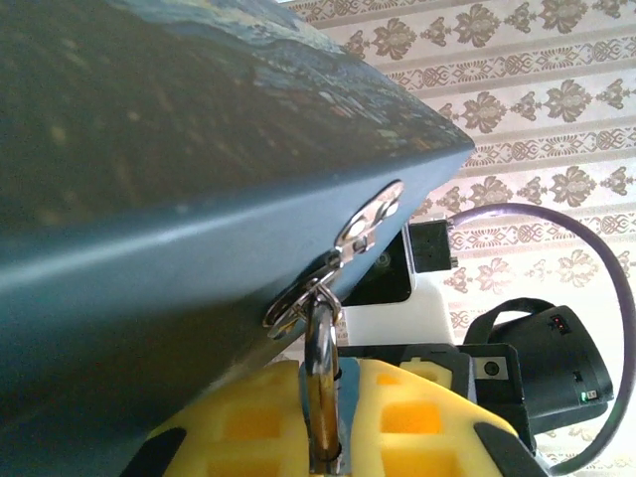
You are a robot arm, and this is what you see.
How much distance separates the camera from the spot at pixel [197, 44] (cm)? 7.2 cm
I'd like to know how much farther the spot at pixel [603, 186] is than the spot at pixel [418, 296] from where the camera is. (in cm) 45.9 cm
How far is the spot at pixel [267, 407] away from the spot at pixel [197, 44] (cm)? 6.9 cm
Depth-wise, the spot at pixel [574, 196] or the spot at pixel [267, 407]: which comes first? The spot at pixel [267, 407]
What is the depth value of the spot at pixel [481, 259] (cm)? 67.1 cm
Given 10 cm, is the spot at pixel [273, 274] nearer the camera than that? Yes
